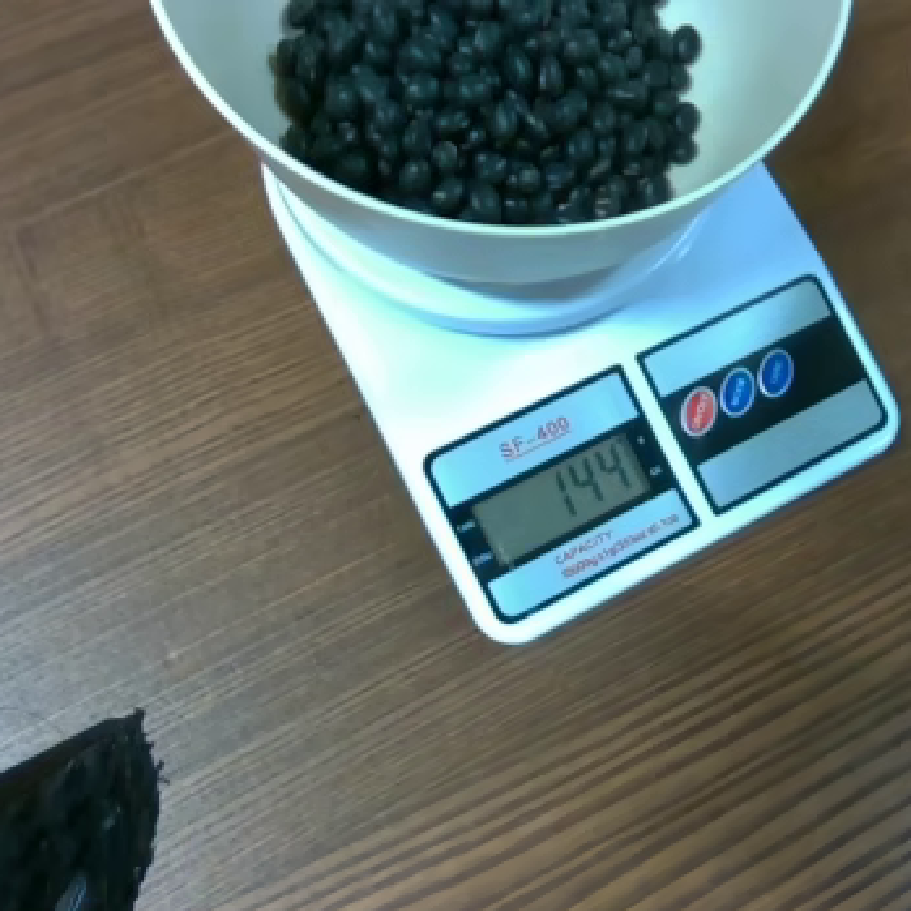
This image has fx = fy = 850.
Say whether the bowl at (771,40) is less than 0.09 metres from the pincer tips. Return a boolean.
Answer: False
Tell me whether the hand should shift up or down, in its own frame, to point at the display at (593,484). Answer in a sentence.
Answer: To aim directly at the display at (593,484), the end effector must shift, in its own frame, down.
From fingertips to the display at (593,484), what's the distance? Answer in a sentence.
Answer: The Euclidean distance from the gripper fingertips to the display at (593,484) is 0.162 metres.
